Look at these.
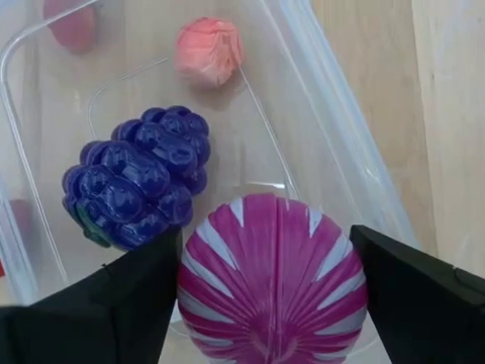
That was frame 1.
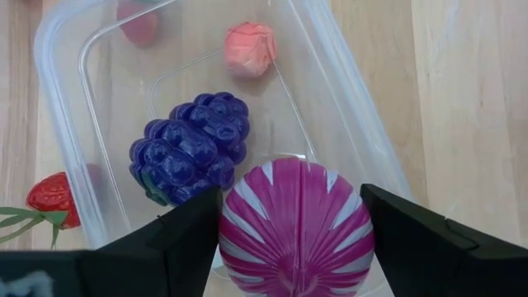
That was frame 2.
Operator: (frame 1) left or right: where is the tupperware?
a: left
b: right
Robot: a
